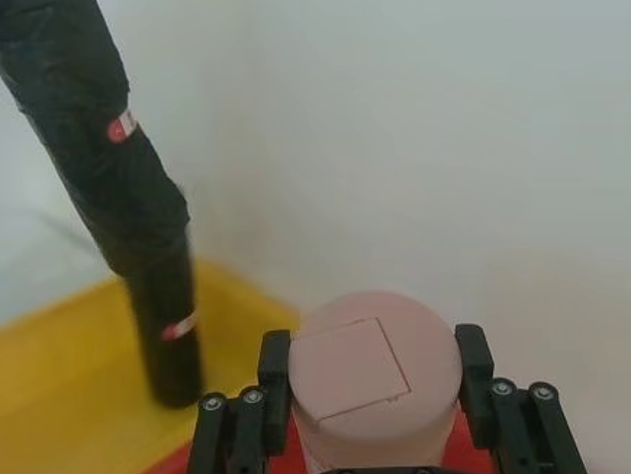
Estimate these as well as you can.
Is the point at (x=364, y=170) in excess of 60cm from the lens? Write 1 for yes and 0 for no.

0

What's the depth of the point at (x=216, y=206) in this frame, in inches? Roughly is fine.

18in

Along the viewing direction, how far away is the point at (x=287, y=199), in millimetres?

391mm

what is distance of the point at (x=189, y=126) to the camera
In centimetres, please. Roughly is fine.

44cm

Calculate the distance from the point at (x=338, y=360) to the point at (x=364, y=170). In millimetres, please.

196mm

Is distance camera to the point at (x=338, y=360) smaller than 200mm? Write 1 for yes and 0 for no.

1

